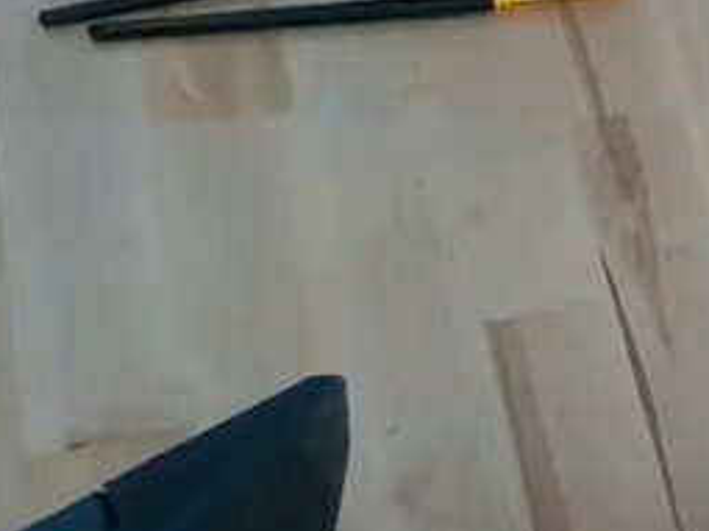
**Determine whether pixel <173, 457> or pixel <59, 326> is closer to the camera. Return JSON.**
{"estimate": "pixel <173, 457>"}

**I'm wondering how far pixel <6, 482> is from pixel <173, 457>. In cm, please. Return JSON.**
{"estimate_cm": 19.5}

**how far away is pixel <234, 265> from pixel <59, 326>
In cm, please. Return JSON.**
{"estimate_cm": 5.0}

